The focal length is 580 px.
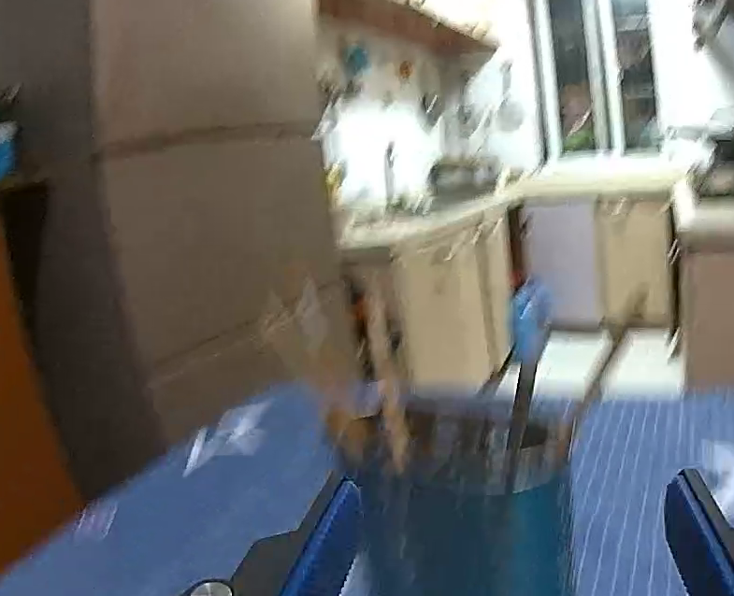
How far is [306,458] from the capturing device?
613 mm

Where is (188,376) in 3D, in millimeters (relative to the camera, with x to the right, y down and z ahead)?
(-310, 128, 949)

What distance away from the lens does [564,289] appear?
9.571 ft

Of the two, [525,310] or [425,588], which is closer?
[425,588]

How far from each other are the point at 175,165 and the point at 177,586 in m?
0.69

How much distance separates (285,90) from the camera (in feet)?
3.71

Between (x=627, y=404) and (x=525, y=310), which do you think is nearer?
(x=627, y=404)

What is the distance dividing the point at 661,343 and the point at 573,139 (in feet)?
4.51

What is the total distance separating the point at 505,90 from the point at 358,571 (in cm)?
326.8

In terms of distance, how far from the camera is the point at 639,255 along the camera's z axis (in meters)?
2.65

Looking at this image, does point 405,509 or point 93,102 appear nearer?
point 405,509

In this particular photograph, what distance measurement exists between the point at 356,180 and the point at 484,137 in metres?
1.21

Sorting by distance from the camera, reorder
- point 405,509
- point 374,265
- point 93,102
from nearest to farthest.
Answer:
point 405,509 → point 93,102 → point 374,265

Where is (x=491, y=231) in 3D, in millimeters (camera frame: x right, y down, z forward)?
(535, -293, 2461)

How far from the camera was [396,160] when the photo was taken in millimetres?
2836

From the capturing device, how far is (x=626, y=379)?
2.27 metres

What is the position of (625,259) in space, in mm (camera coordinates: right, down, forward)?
(1292, -208, 2703)

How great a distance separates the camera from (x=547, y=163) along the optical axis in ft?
10.87

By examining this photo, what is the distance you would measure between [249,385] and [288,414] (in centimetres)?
33.3

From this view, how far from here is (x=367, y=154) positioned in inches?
102.51

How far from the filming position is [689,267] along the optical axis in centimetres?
128.1

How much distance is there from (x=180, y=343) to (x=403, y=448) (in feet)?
2.37

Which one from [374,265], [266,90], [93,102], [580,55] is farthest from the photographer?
[580,55]
